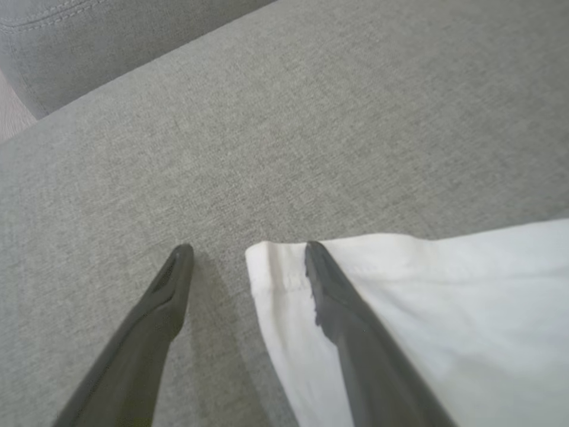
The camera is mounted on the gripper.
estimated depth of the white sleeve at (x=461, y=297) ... 0.09 m
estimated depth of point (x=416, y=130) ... 0.12 m
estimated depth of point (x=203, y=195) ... 0.11 m
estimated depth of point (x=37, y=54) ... 0.22 m
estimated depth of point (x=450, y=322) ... 0.09 m
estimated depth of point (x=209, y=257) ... 0.10 m
